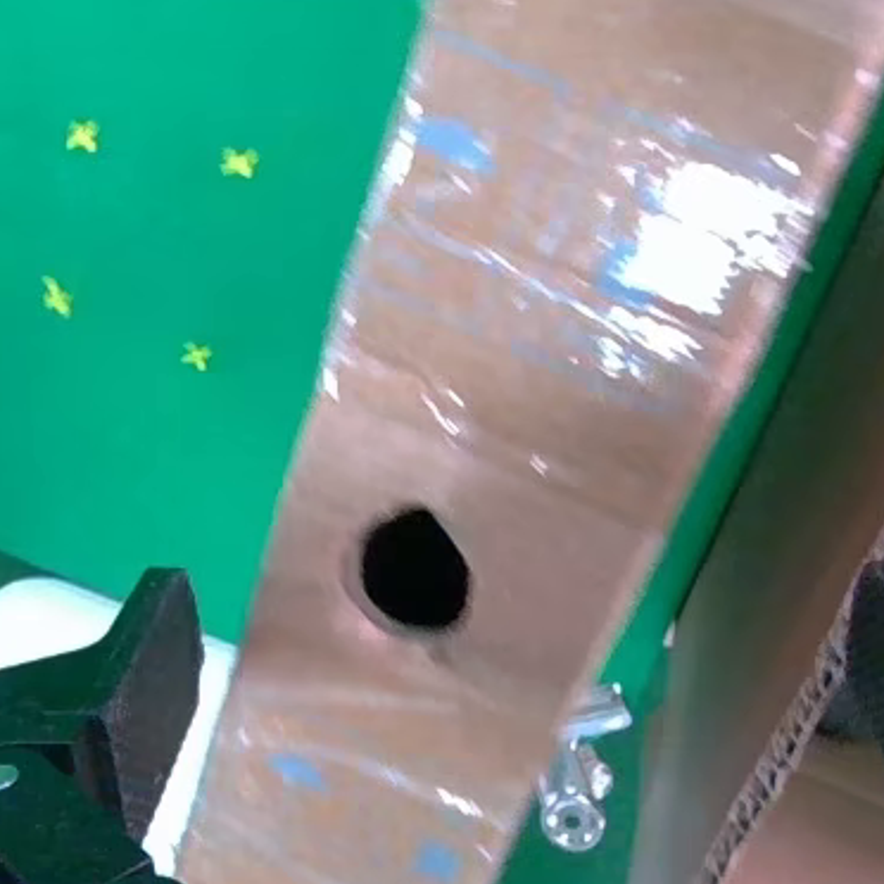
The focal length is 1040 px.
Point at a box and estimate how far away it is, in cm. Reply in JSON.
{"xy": [645, 86], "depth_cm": 11.7}
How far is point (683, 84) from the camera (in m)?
0.116
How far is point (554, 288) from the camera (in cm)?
12.8
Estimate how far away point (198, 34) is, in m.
0.344
